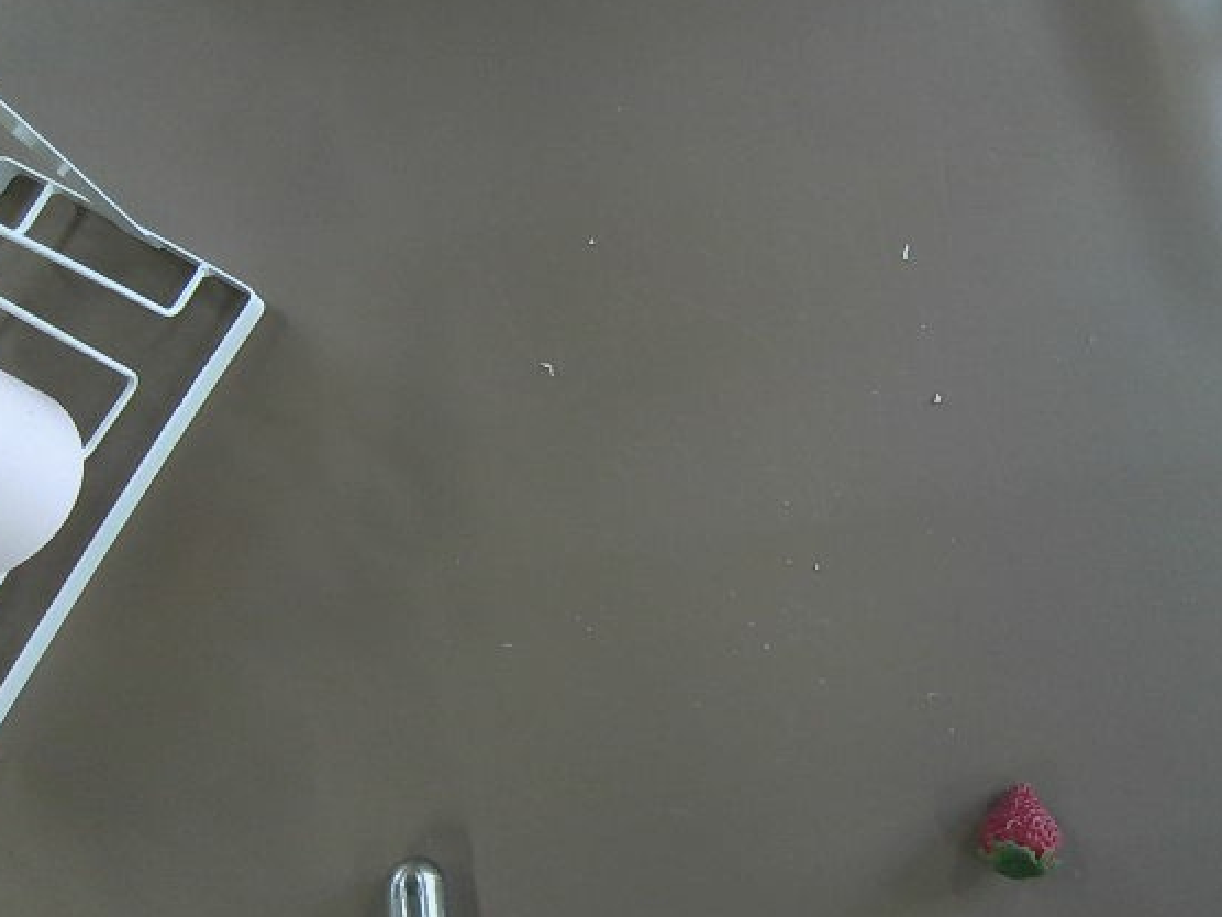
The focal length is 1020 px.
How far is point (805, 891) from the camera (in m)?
0.428
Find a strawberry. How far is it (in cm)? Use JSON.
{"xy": [1018, 834], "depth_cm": 41.6}
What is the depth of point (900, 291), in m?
0.476
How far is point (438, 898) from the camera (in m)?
0.409
